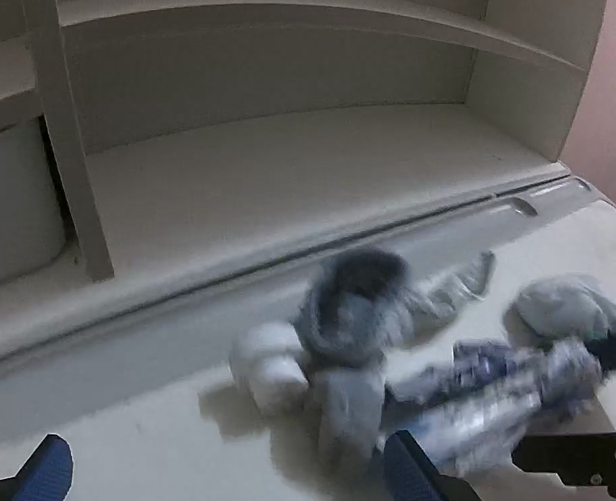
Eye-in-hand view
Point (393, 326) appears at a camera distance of 0.15 m.
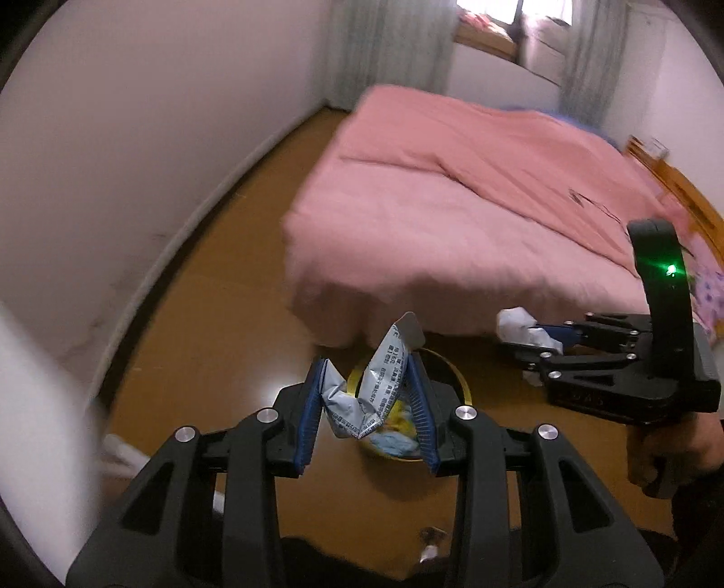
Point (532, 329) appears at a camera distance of 0.18 m.
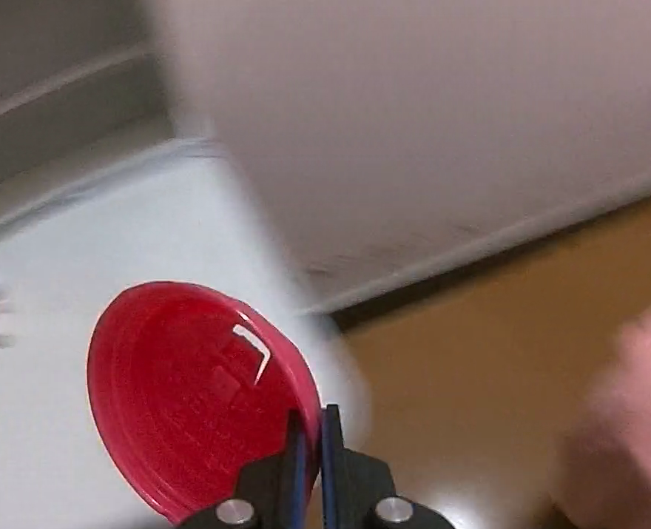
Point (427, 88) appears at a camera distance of 0.82 m.
